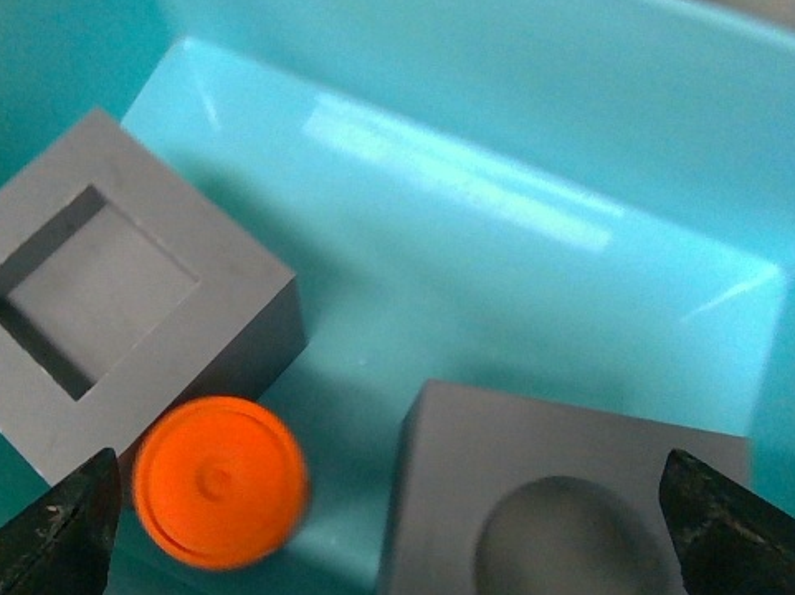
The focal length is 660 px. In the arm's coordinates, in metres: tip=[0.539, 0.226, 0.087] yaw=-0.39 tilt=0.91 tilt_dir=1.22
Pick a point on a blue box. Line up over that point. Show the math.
Blue box: at (537, 174)
Spot straight below the gripper: (361, 535)
Offset right in the picture ≈ 0.080 m
Offset up in the picture ≈ 0.151 m
Picture right, in the arm's axes = (cos(yaw), sin(yaw)) = (cos(-0.39), sin(-0.39)) = (0.925, -0.380)
Picture up, in the arm's axes = (-sin(yaw), cos(yaw)) = (0.380, 0.925)
Move = offset right * picture right + offset up * picture up = 0.080 * (0.925, -0.380) + 0.151 * (0.380, 0.925) = (0.131, 0.109) m
Goal = tip + move = (0.539, 0.226) + (0.131, 0.109) = (0.670, 0.335) m
Distance to move = sqrt(0.131^2 + 0.109^2) = 0.170 m
Lined up before the move (within 0.02 m)? 0.170 >= 0.02, so no
